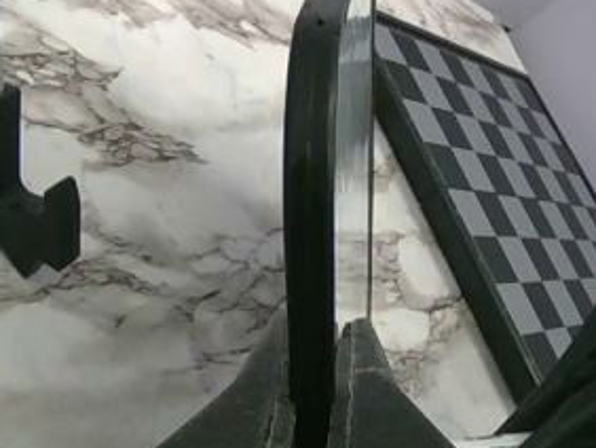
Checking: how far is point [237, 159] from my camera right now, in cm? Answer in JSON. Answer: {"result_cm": 42.9}
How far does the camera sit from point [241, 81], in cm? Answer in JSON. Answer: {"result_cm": 47.0}
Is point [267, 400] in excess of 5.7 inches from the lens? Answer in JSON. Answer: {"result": false}
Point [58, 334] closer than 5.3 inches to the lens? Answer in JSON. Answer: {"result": false}
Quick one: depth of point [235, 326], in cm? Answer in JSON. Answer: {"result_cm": 36.0}
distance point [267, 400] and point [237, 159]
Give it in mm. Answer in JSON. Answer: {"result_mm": 331}
